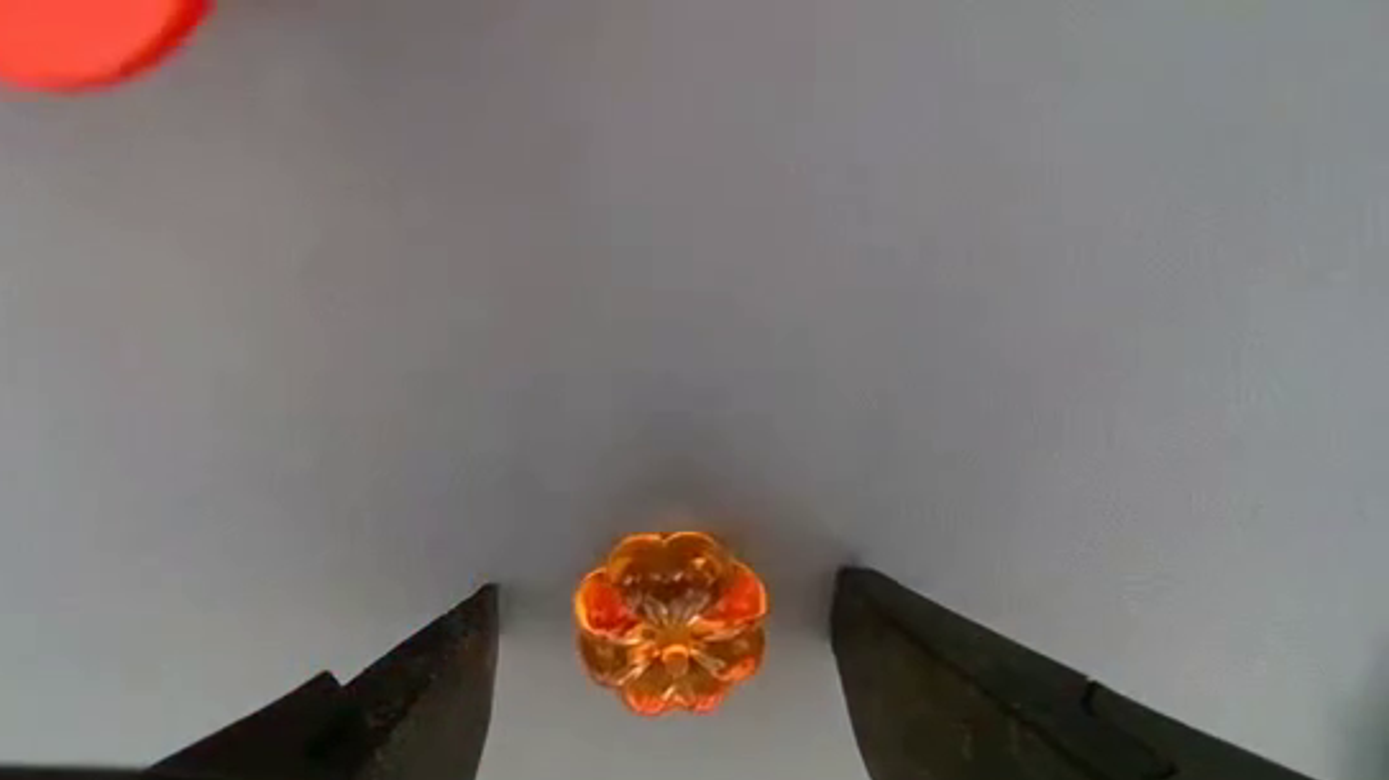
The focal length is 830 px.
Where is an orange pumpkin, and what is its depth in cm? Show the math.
Location: (666, 622)
Opposite edges: (576, 624), (766, 624)
Size in the image = 766 - 576 = 190 px
Physical size: about 2.3 cm
Distance = focal length * physical size / size in the image = 830 * 2.3 / 190 = 10.0 cm
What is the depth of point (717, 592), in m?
0.100
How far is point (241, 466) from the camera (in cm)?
10.1
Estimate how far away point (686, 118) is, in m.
0.088
